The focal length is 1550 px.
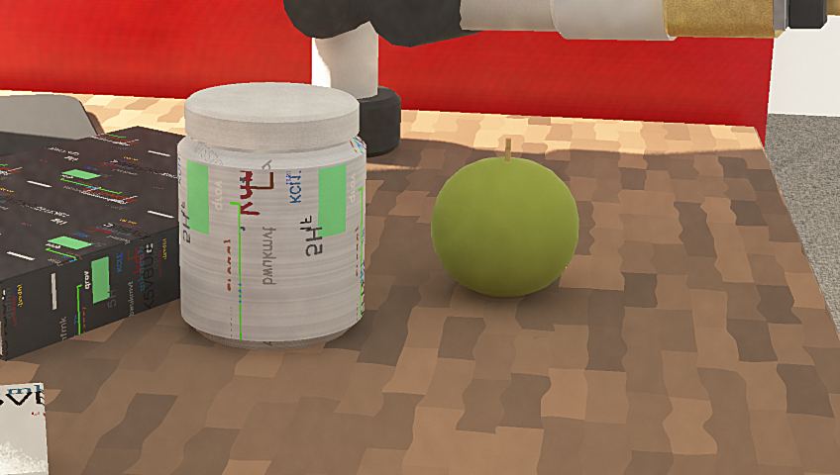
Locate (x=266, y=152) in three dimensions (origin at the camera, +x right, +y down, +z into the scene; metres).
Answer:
(-0.060, -0.033, 0.612)

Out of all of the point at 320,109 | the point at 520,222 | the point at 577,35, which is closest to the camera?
the point at 320,109

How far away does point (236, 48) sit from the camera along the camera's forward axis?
1120mm

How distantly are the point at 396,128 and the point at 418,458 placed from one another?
0.44m

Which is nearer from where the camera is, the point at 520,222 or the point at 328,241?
the point at 328,241

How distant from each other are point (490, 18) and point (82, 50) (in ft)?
1.44

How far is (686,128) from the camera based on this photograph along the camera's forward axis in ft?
3.45

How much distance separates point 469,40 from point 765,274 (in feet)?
1.33

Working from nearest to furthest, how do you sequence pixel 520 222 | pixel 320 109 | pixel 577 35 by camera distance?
pixel 320 109, pixel 520 222, pixel 577 35

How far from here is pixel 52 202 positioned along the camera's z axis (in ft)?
2.35

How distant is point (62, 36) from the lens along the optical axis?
1.13 meters

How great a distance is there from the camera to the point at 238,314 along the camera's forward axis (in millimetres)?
628

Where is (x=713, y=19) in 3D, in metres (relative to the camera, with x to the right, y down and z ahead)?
(0.140, -0.104, 0.739)

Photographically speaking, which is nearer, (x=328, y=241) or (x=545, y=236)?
(x=328, y=241)

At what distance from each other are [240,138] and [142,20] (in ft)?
1.77

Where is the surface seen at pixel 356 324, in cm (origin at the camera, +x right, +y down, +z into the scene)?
(-2.8, 3.7, 66.9)

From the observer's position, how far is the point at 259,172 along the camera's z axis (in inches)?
23.98

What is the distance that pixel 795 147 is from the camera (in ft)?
15.15

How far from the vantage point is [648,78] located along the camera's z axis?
109.1cm

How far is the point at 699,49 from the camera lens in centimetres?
108.1

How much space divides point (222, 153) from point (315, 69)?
0.34m

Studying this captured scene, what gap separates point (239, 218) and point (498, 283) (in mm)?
130
